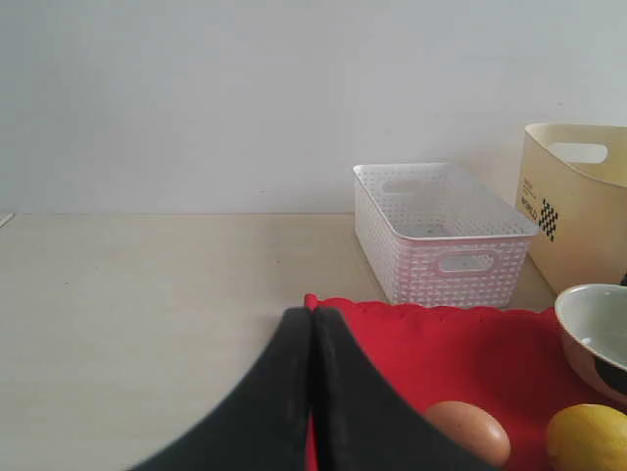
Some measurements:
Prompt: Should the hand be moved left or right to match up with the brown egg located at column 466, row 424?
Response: right

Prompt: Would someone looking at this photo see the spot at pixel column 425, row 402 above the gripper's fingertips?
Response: no

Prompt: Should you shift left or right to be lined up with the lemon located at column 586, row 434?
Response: right

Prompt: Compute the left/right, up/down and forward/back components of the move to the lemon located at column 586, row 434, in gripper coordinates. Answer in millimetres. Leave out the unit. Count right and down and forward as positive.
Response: (167, 160, 132)

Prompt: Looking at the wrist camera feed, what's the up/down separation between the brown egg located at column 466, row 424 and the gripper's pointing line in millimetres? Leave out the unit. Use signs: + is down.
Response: 157

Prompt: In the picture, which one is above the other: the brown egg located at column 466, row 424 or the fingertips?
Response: the fingertips

